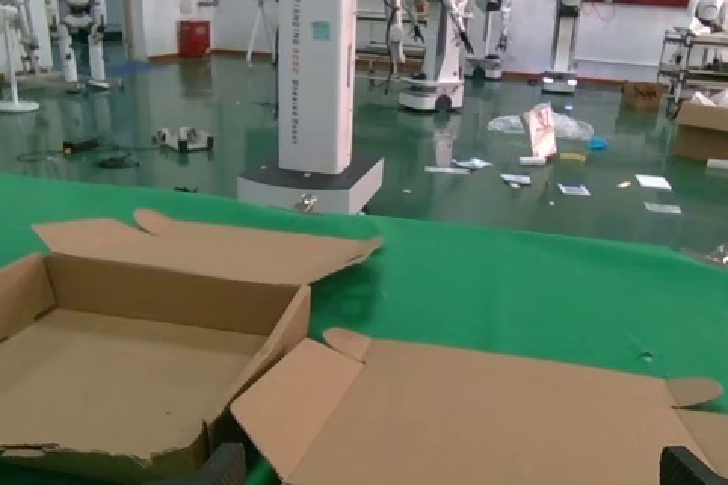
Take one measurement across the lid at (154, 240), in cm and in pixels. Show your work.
Actual size: about 30.5 cm
Edges: (35, 226), (353, 264)
Size in the image = sqrt((353 - 35)^2 + (264 - 226)^2) = 320 px
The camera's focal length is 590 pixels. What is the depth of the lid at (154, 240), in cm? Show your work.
Depth = focal length * actual size / size in the image = 590 * 30.5 / 320 = 56.2 cm
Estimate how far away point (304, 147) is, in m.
2.633
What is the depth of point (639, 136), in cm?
512.6
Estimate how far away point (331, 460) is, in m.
0.315
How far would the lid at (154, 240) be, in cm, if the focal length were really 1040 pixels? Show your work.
Depth = focal length * actual size / size in the image = 1040 * 30.5 / 320 = 99.1 cm
